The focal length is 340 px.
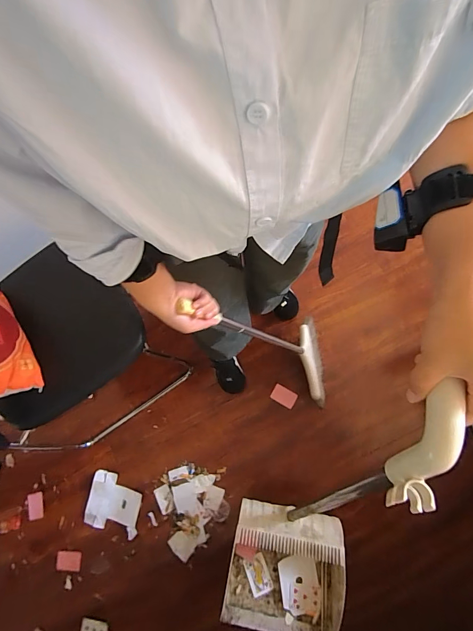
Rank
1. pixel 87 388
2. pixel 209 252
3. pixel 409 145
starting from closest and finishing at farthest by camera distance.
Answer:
pixel 409 145 → pixel 209 252 → pixel 87 388

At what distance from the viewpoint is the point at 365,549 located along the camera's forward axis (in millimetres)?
1021

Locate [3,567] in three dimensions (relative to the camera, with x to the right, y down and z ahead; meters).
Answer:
(-0.771, 0.832, 1.122)

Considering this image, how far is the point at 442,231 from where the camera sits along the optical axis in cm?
28.6

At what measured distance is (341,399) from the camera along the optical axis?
3.747ft

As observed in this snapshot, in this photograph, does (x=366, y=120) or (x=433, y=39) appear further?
(x=366, y=120)

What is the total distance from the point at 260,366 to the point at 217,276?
581mm

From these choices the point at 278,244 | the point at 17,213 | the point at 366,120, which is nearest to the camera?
the point at 366,120

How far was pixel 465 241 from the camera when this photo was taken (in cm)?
27.2

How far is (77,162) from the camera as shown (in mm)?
206

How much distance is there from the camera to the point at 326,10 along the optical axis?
0.550 ft

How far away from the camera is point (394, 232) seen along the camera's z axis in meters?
0.321

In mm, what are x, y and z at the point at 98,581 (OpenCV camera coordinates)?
(-446, 861, 1100)

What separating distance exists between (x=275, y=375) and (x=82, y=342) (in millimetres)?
635

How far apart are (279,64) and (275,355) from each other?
107.2 cm

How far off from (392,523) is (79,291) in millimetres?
1124

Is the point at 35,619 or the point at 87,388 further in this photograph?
the point at 35,619

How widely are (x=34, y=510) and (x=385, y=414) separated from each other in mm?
1225

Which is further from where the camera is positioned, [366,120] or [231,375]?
[231,375]

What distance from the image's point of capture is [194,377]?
3.974ft

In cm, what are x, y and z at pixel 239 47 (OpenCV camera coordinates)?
(0.2, -13.5, 17.1)

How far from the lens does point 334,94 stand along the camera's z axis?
0.192m

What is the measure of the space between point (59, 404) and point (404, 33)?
2.970 ft
